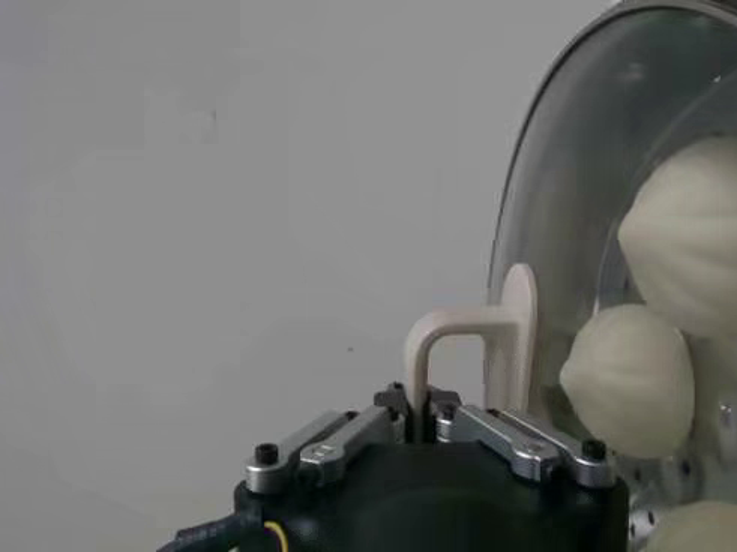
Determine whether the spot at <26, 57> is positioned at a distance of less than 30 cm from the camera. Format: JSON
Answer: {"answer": false}
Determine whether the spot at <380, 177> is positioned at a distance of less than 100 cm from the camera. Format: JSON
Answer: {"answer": true}
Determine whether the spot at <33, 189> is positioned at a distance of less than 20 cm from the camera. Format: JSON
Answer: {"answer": false}
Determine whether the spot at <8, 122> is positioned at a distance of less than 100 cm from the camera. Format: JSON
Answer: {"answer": true}
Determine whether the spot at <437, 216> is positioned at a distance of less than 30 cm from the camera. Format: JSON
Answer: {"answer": false}
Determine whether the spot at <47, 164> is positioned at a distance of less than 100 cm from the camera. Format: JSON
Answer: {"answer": true}
